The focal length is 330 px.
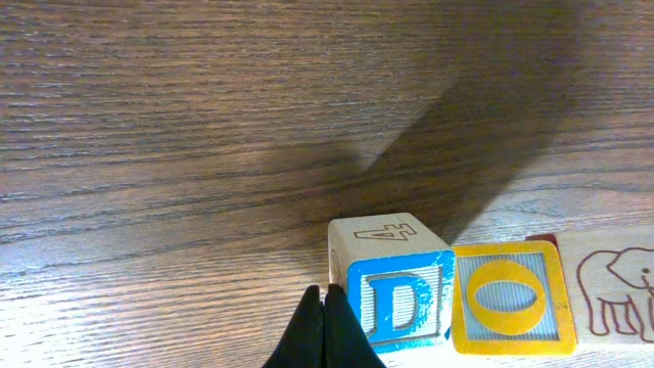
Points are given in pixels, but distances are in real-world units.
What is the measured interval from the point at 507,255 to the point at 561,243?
0.061 feet

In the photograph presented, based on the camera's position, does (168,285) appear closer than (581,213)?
Yes

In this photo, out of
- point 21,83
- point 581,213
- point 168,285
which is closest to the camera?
point 21,83

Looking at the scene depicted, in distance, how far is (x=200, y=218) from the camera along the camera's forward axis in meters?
0.102

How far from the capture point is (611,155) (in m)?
0.140

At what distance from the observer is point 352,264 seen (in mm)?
85

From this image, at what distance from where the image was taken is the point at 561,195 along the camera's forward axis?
138 millimetres

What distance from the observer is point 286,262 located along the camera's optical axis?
112 millimetres

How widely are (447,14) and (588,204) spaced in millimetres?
105

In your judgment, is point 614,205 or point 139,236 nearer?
point 139,236

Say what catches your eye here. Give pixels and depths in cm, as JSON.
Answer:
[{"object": "elephant block", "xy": [613, 296], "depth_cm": 9.6}, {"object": "yellow block", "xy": [508, 296], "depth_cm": 9.9}]

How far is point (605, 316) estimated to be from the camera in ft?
0.309

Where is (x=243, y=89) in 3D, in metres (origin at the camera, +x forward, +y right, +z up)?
(0.096, -0.024, 0.028)

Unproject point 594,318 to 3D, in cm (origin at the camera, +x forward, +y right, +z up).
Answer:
(9.4, 7.7, -3.8)

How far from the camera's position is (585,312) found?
95 millimetres

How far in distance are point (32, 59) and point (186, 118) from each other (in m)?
0.038

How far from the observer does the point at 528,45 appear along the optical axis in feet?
0.386

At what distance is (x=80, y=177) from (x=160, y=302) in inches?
1.74
